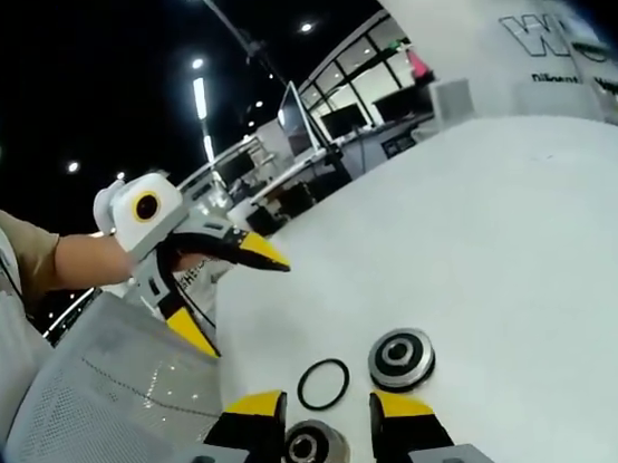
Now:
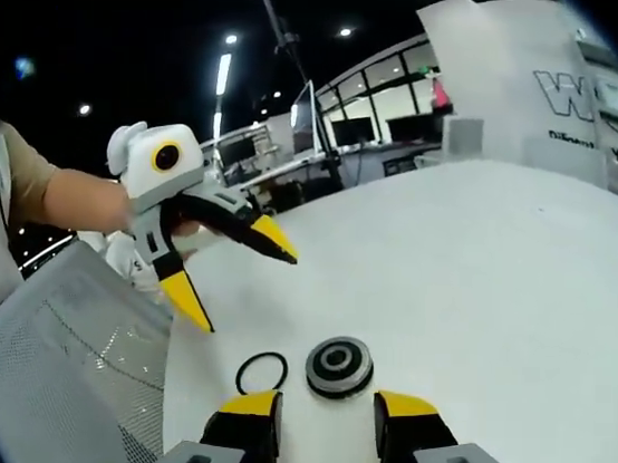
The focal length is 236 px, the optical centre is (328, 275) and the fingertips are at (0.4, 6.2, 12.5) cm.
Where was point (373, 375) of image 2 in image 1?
[435, 363]
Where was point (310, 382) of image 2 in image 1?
[376, 380]
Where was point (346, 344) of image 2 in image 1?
[405, 335]
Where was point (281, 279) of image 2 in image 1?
[304, 287]
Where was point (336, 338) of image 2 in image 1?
[393, 332]
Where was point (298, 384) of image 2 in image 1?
[362, 385]
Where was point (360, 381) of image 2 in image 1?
[425, 371]
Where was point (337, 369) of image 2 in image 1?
[400, 363]
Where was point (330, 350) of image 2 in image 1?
[390, 345]
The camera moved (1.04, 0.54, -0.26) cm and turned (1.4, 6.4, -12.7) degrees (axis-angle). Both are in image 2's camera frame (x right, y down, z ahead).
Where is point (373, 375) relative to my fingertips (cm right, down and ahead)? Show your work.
In image 1: (435, 363)
Lens distortion: too large to triangulate
Depth by eye ≈ 13.9 cm
Right of the camera ≈ 2.8 cm
Down from the camera ≈ 6.4 cm
Offset = (right, down, depth) − fingertips = (2.8, 6.4, 13.9) − (0.4, 6.2, 12.5) = (2.4, 0.2, 1.4) cm
If I closed now, would that point be between the fingertips? maybe
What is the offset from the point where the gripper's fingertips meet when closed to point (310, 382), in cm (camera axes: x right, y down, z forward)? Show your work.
In image 1: (376, 380)
Lens distortion: too large to triangulate
Depth by eye ≈ 13.8 cm
Right of the camera ≈ -1.1 cm
Down from the camera ≈ 6.7 cm
Offset = (right, down, depth) − fingertips = (-1.1, 6.7, 13.8) − (0.4, 6.2, 12.5) = (-1.5, 0.5, 1.3) cm
If I closed now, would that point be between the fingertips? maybe
